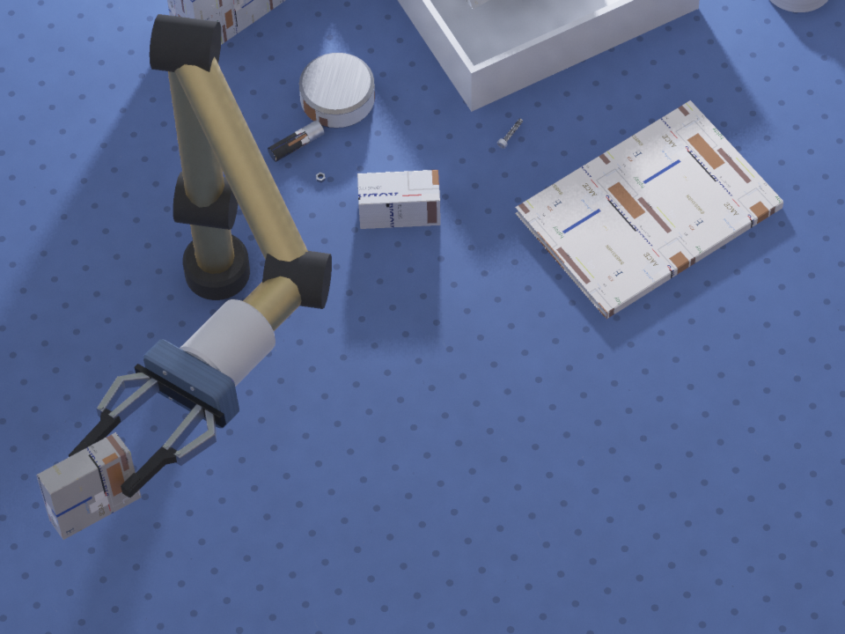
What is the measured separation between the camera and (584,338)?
3.01 metres

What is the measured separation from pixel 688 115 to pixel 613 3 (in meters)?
0.18

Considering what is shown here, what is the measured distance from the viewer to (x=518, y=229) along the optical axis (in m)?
3.08

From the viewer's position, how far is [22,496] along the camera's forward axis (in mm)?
2924

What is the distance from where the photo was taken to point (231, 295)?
3035 millimetres

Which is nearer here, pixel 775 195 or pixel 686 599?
pixel 686 599

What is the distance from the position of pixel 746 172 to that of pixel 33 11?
33.44 inches

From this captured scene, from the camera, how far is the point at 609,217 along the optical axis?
10.069ft

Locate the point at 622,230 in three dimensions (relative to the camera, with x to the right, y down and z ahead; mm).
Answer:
(220, -95, 3061)

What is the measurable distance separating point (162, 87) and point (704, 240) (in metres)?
0.65

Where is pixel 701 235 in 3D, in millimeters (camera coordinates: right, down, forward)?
(306, -89, 3056)

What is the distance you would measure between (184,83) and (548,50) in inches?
22.95

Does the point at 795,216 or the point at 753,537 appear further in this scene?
the point at 795,216

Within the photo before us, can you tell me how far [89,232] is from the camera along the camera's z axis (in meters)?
3.09

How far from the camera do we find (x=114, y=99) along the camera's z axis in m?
3.18

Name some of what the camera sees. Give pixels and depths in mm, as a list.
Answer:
- bolt (509, 135): 3133 mm
- book (649, 209): 3074 mm

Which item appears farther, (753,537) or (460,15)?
(460,15)

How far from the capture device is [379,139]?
3143mm
